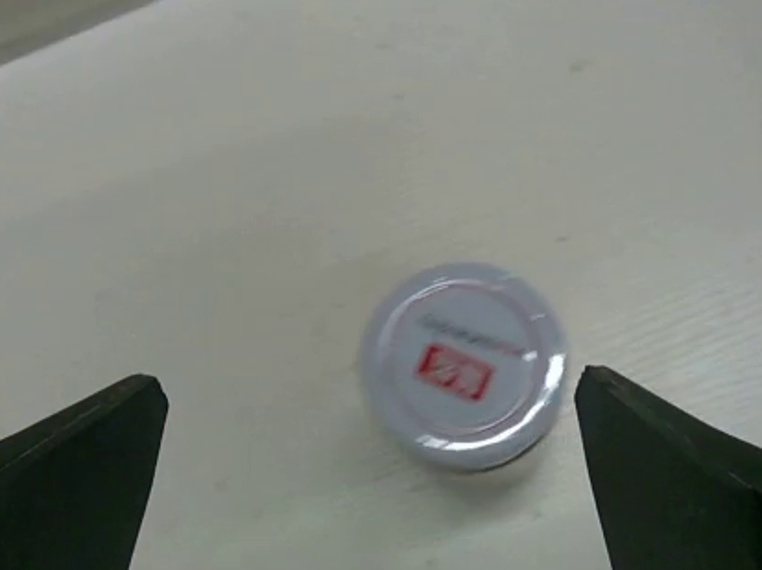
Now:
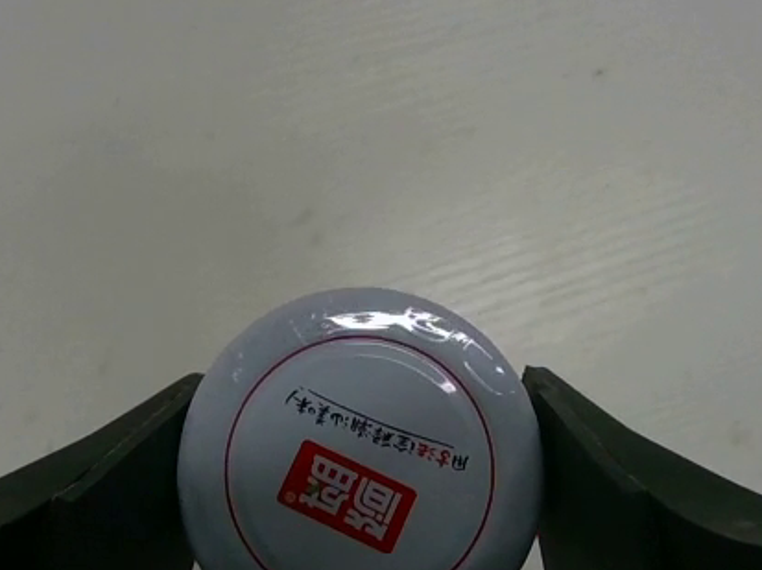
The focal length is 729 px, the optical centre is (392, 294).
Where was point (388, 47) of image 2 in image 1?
[427, 222]
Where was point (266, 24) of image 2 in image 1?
[341, 214]
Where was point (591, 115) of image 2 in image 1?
[577, 257]
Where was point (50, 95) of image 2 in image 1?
[196, 274]
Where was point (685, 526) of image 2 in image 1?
on the gripper
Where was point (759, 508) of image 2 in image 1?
on the gripper
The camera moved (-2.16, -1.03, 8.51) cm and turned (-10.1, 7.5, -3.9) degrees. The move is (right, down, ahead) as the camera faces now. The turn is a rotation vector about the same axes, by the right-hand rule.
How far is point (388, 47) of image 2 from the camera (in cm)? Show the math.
In image 1: (427, 222)
Lens distortion: small
Without the rotation = (427, 222) rotated by (10.1, -7.5, 3.9) degrees = (340, 88)
Shift in x = 340 − 388 = -48 px
Pixels from centre = 340 − 392 = -52 px
Depth = (focal length × move right − pixels from centre × move ahead) / shift = (729 × (-2.16) − (-52) × 8.51) / (-48) = (-1574.64 − (-442.52)) / (-48) = -1132.12 / (-48) = 23.6 cm
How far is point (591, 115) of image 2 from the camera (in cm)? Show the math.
In image 1: (577, 257)
Lens distortion: small
Without the rotation = (577, 257) rotated by (10.1, -7.5, 3.9) degrees = (488, 138)
Shift in x = 488 − 591 = -103 px
Pixels from centre = 488 − 392 = 96 px
Depth = (focal length × move right − pixels from centre × move ahead) / shift = (729 × (-2.16) − 96 × 8.51) / (-103) = (-1574.64 − 816.96) / (-103) = -2391.6 / (-103) = 23.2 cm
